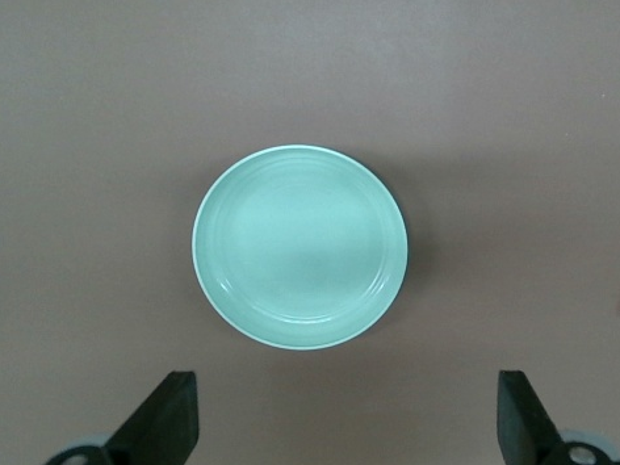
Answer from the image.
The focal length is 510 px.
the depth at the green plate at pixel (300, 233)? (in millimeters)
488 mm
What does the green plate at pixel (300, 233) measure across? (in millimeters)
197 mm
